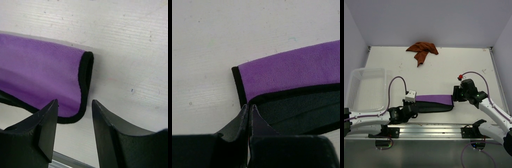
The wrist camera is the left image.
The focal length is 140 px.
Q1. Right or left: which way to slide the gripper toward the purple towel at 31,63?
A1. The answer is left.

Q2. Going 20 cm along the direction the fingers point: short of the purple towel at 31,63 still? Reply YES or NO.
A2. NO

